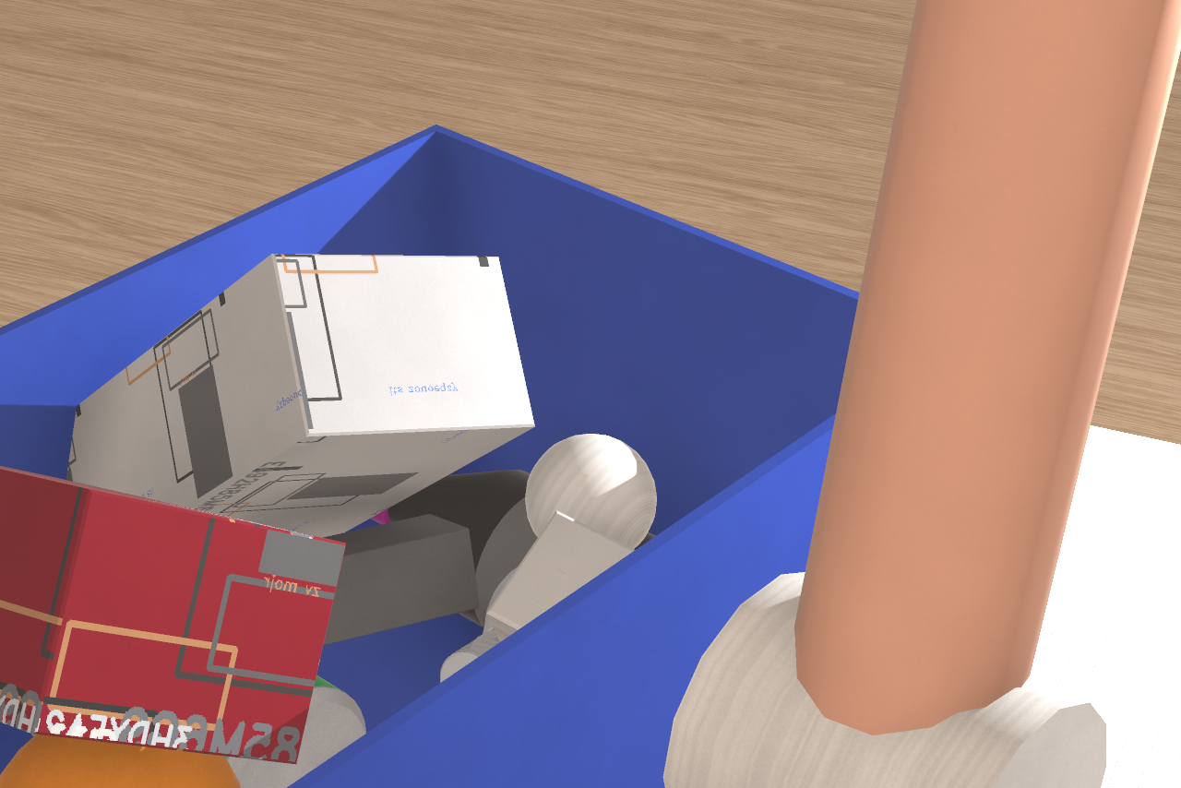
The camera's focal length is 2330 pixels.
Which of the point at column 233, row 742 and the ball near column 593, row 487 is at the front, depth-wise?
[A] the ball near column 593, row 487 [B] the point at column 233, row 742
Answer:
B
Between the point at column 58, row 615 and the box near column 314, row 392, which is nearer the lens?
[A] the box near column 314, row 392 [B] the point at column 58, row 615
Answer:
B
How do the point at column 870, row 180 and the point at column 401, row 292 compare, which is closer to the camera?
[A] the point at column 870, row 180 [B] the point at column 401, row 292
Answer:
B
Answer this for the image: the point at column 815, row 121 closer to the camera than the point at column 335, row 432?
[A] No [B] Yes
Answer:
A
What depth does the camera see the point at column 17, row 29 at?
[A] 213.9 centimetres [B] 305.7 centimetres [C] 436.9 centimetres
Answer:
B
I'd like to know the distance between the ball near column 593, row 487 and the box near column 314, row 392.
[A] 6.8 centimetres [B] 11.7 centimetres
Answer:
B
